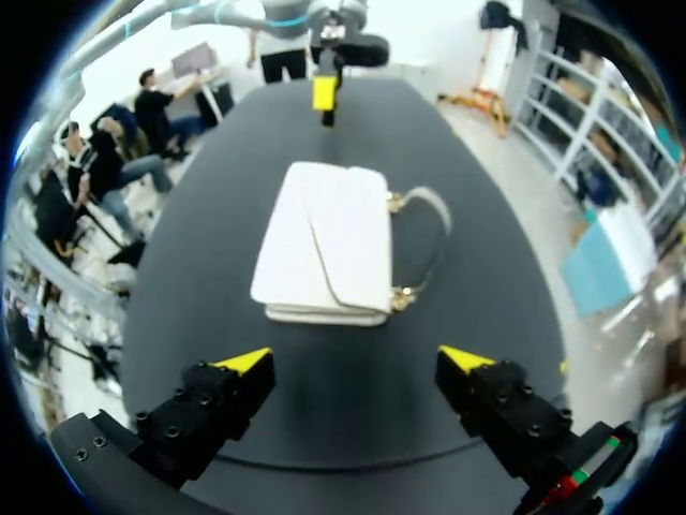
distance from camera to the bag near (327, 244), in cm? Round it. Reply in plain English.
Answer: About 23 cm.
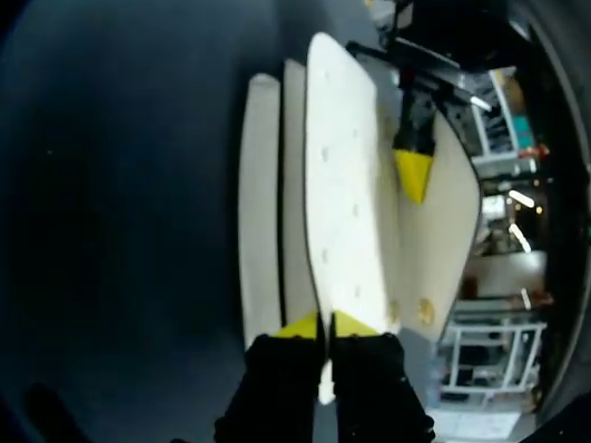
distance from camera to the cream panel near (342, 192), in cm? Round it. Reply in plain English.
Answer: About 12 cm.
